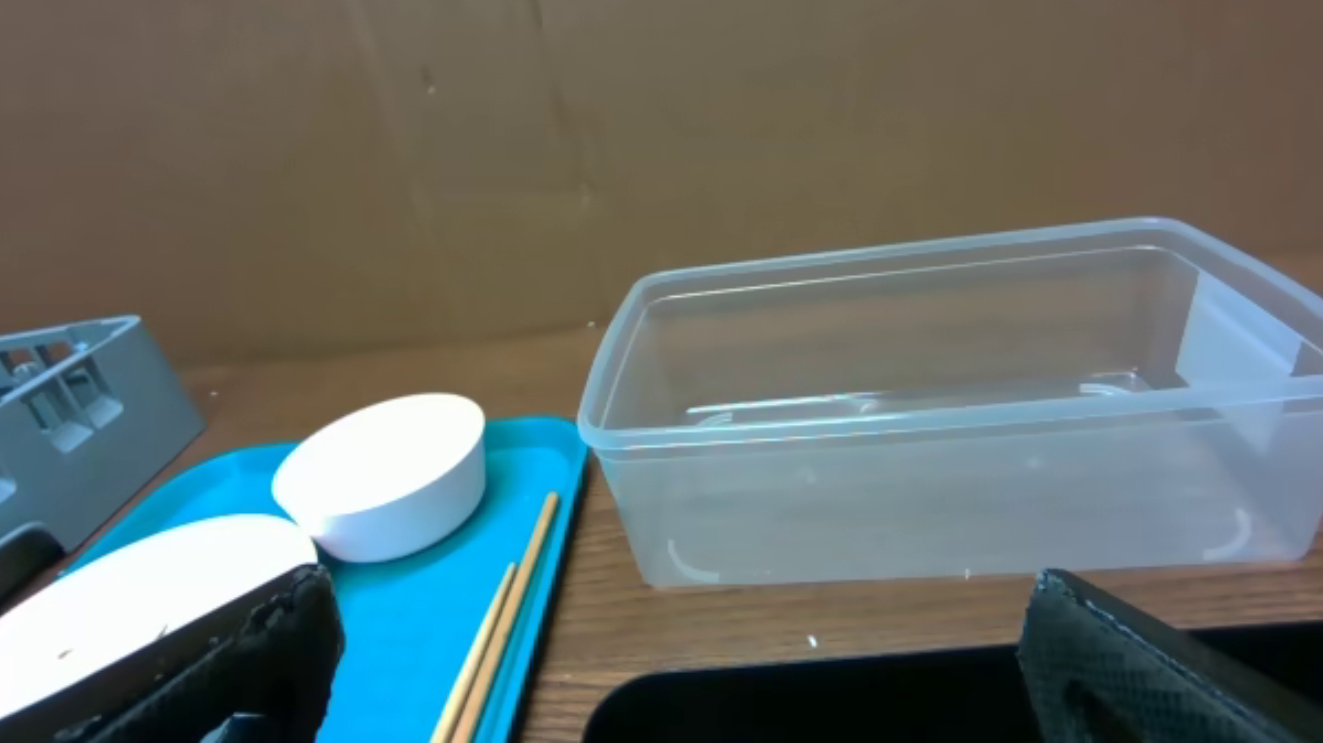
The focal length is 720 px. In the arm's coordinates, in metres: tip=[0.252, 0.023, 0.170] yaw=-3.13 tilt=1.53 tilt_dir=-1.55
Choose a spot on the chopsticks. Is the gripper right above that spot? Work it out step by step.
Chopsticks: pixel (510, 614)
Spot straight below the gripper: below the image
Gap right in the image ~ -0.111 m
Gap up in the image ~ 0.174 m
Image right, in the arm's axes = (cos(yaw), sin(yaw)) = (cos(-3.13), sin(-3.13)) = (-1.000, -0.012)
Image up, in the arm's axes = (-sin(yaw), cos(yaw)) = (0.012, -1.000)
Move = gap right * image right + gap up * image up = -0.111 * (-1.000, -0.012) + 0.174 * (0.012, -1.000) = (0.113, -0.173) m
Target = tip + move = (0.252, 0.023) + (0.113, -0.173) = (0.365, -0.150) m
Length of the move = sqrt(0.113**2 + (-0.173)**2) = 0.207 m
Lined up (within 0.02 m)? 0.207 >= 0.02, so no
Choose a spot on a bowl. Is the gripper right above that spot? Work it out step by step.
Bowl: pixel (386, 475)
Spot straight below the gripper: below the image
Gap right in the image ~ -0.185 m
Gap up in the image ~ 0.244 m
Image right, in the arm's axes = (cos(yaw), sin(yaw)) = (cos(-3.13), sin(-3.13)) = (-1.000, -0.012)
Image up, in the arm's axes = (-sin(yaw), cos(yaw)) = (0.012, -1.000)
Move = gap right * image right + gap up * image up = -0.185 * (-1.000, -0.012) + 0.244 * (0.012, -1.000) = (0.188, -0.242) m
Target = tip + move = (0.252, 0.023) + (0.188, -0.242) = (0.440, -0.219) m
Length of the move = sqrt(0.188**2 + (-0.242)**2) = 0.306 m
Lined up (within 0.02 m)? 0.306 >= 0.02, so no
